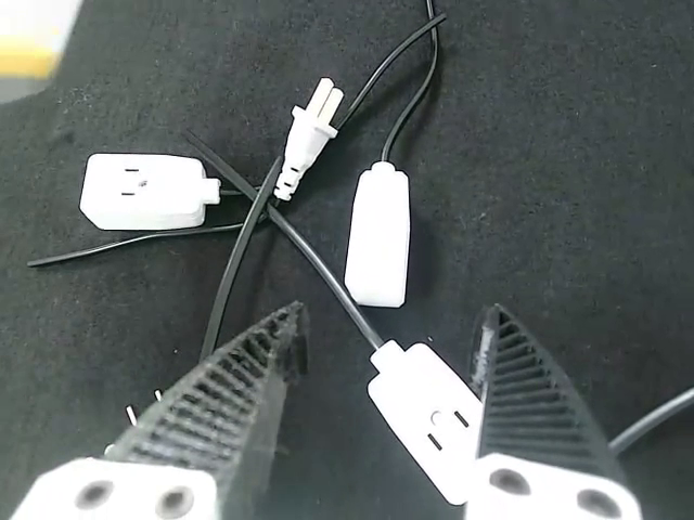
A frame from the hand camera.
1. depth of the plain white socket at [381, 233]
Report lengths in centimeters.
approximately 18 cm
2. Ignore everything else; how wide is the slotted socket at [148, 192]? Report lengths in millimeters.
approximately 34 mm
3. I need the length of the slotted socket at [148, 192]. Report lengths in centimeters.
approximately 6 cm
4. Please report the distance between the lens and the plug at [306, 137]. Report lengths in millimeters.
approximately 212 mm
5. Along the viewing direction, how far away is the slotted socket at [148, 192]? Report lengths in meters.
approximately 0.21 m
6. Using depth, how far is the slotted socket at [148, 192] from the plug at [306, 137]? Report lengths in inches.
approximately 3 in
